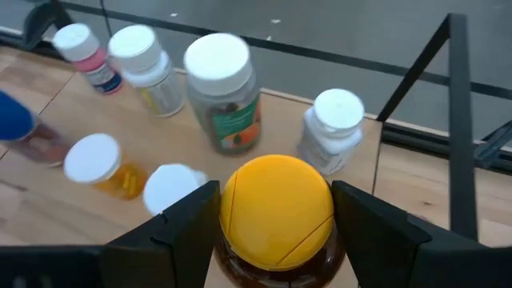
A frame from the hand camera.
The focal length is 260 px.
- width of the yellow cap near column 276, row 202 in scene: 4.1 cm.
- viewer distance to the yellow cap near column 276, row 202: 9.4 cm.
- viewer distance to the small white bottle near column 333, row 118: 20.1 cm.
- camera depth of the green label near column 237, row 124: 22.8 cm.
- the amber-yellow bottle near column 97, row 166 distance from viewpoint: 21.5 cm.
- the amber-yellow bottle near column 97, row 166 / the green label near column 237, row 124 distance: 12.2 cm.
